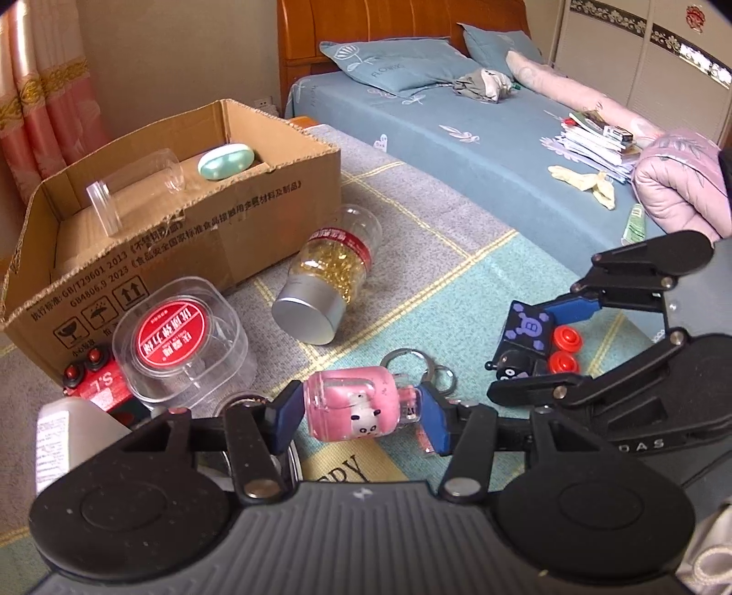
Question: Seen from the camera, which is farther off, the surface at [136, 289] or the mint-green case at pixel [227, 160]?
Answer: the mint-green case at pixel [227, 160]

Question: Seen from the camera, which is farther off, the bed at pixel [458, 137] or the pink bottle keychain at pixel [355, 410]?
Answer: the bed

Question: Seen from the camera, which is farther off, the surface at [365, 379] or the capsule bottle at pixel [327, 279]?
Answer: the capsule bottle at pixel [327, 279]

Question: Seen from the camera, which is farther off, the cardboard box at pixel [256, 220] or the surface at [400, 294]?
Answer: the surface at [400, 294]

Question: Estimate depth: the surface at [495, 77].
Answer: 91.5 cm

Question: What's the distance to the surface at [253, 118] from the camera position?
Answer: 29.4 cm

